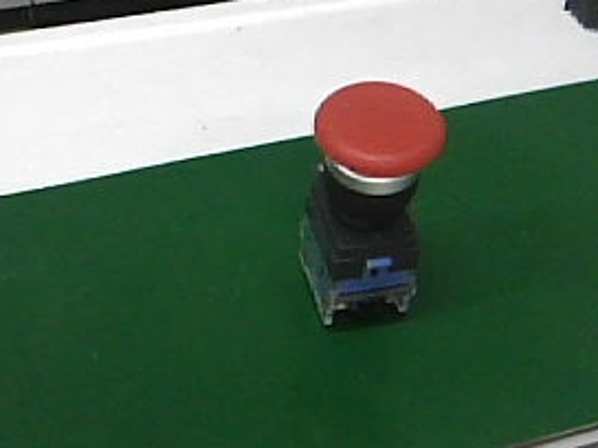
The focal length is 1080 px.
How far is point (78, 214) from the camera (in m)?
0.38
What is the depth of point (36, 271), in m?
0.37
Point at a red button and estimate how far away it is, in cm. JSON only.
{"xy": [374, 128], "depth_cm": 29.3}
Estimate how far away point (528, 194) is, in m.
0.39
